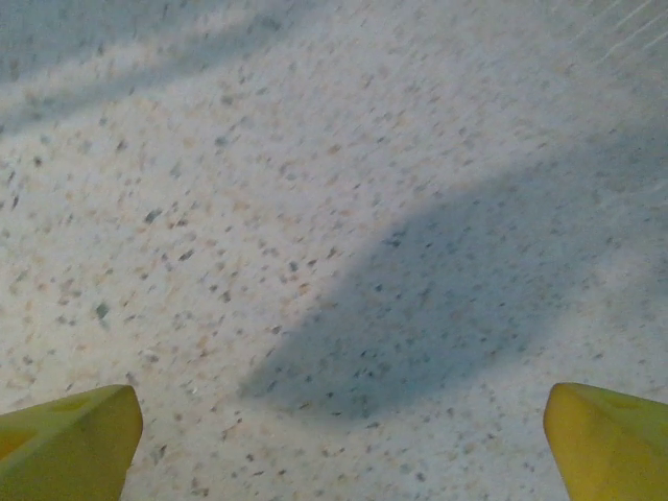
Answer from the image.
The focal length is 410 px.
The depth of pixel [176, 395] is 116 millimetres.
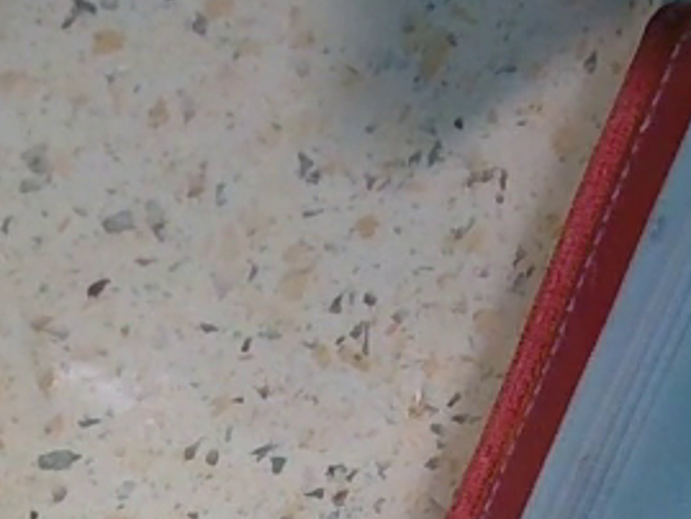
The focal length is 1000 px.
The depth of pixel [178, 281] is 103 millimetres.
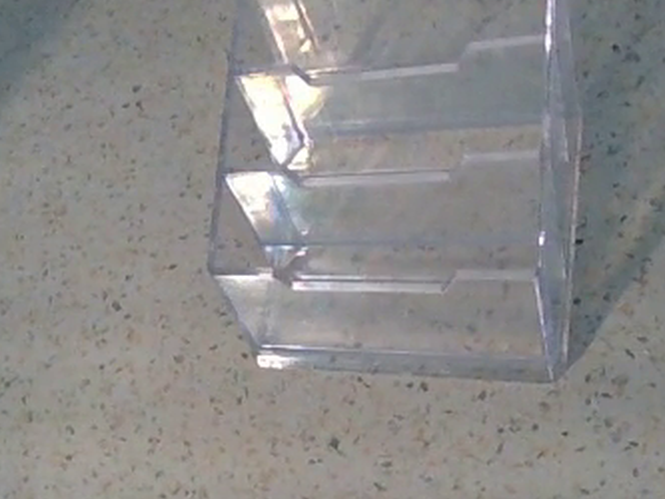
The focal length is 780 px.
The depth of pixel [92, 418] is 294 millimetres.
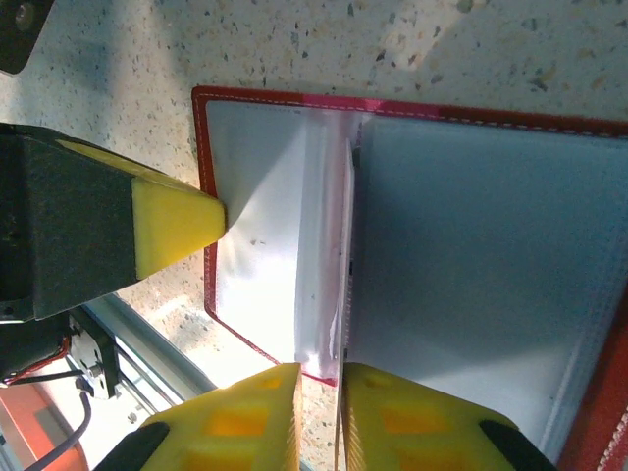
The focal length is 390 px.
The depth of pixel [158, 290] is 229 millimetres.
